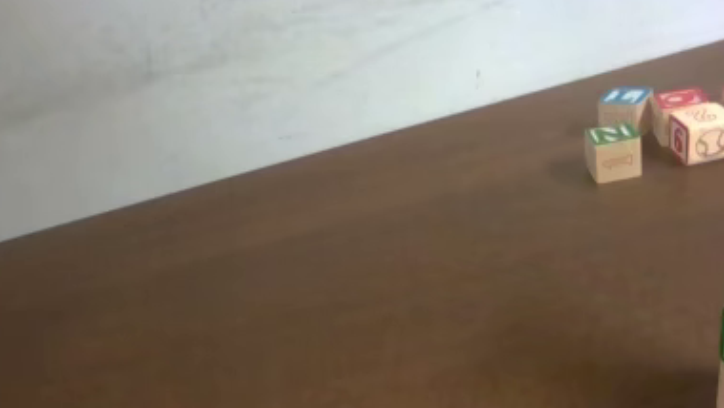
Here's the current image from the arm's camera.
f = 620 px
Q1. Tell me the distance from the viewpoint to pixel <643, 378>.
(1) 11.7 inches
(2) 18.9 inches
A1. (1) 11.7 inches

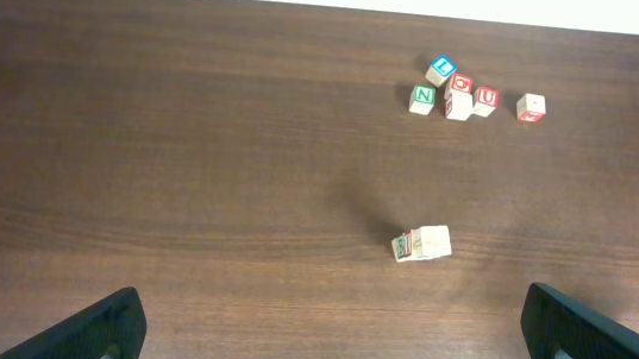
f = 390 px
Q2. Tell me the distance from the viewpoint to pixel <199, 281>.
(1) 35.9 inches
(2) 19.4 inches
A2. (2) 19.4 inches

